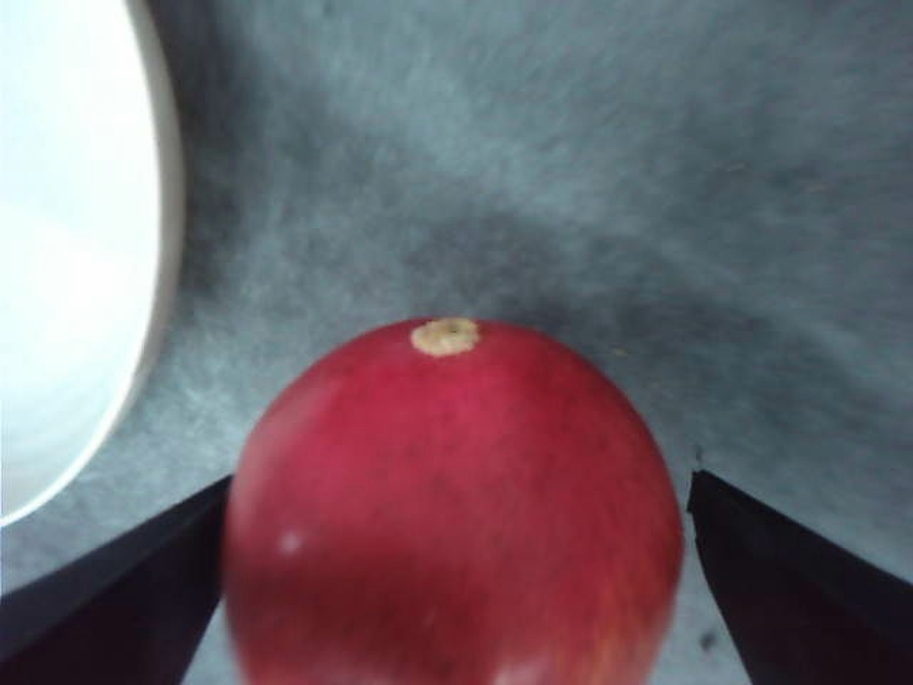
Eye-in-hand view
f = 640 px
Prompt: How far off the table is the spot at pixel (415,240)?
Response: 0.000 m

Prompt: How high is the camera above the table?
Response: 0.140 m

